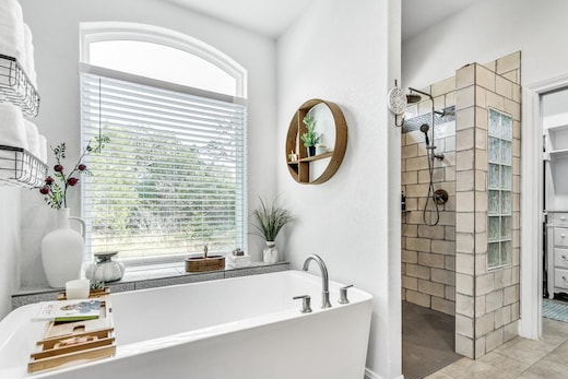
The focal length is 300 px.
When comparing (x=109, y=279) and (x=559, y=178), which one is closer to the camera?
(x=109, y=279)

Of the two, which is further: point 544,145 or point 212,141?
point 544,145

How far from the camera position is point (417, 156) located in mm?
3407

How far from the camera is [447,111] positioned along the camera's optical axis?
314 centimetres

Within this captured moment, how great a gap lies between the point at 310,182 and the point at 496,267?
1.65 m

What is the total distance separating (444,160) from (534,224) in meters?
0.97

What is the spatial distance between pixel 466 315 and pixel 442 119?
1.96 m

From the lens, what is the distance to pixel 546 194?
378 cm

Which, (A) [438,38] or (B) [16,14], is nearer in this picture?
(B) [16,14]

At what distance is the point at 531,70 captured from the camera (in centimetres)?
257

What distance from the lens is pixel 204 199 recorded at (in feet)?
8.49

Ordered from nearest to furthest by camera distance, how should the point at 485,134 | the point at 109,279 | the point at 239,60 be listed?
the point at 109,279 < the point at 485,134 < the point at 239,60

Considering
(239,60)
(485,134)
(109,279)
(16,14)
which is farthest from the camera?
(239,60)

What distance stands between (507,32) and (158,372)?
3586 millimetres

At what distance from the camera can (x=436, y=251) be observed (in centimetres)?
318

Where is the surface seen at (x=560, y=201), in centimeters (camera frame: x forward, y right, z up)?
(375, 343, -16)

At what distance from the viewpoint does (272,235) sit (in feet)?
8.75

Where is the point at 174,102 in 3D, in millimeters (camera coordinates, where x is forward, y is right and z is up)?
(2498, -921, 722)

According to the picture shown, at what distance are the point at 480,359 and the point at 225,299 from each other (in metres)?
1.93

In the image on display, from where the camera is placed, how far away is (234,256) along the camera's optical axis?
8.06 feet

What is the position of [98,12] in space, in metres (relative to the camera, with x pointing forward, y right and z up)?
(2.23, -1.37, 1.30)

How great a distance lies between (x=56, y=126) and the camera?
2034mm

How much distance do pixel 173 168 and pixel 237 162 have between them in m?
0.59
